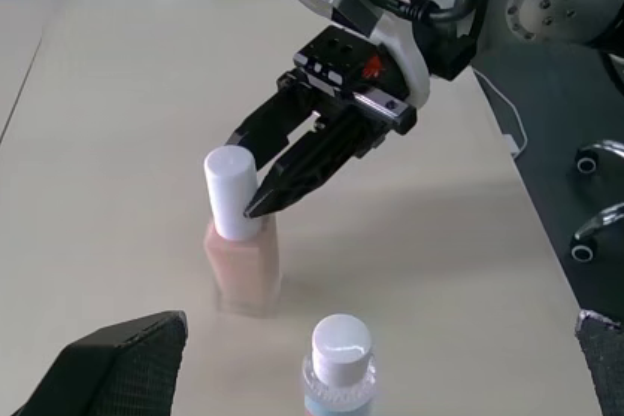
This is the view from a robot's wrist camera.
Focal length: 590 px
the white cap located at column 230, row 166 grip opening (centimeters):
2.3
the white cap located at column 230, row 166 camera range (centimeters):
27.2
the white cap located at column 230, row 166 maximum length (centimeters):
4.6
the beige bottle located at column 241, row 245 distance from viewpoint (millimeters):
298
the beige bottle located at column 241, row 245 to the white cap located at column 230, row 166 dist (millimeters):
44
